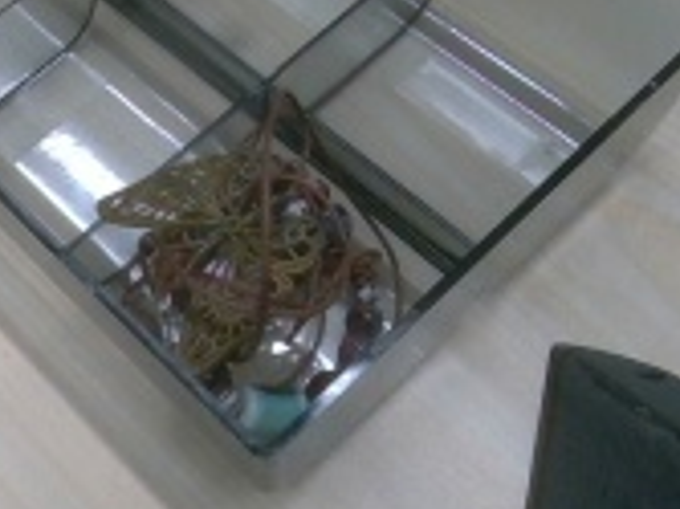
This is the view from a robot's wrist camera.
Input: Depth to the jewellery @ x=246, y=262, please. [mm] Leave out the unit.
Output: 162
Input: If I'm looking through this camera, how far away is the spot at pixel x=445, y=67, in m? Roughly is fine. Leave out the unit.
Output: 0.23
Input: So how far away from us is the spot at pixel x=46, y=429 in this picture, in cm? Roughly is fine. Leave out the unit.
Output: 18
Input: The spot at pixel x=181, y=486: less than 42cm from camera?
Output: yes
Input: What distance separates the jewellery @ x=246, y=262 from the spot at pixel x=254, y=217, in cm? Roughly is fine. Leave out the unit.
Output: 1
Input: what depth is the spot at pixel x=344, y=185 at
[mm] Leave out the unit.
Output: 210
